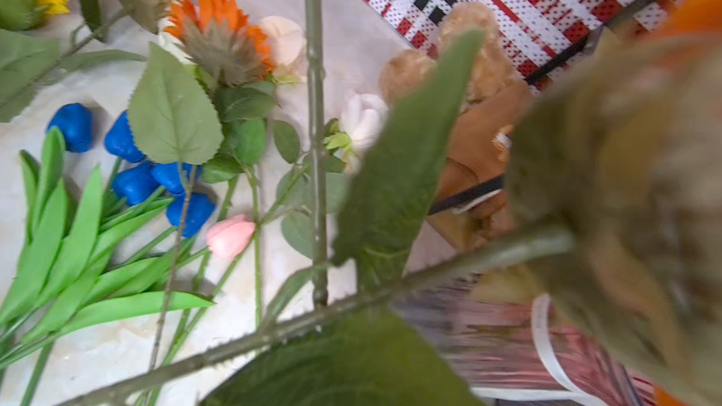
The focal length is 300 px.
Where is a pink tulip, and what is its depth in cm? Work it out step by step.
Position in the image: (229, 235)
Edge pixels: (215, 223), (245, 247)
Span in the image = sqrt((245 - 215)^2 + (247 - 223)^2) = 38 px
Real span ≈ 3.4 cm
Distance from the camera = focal length * real span / span in the image = 300 * 3.4 / 38 = 26.8 cm
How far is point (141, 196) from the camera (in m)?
0.271
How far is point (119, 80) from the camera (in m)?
0.325
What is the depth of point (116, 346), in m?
0.257
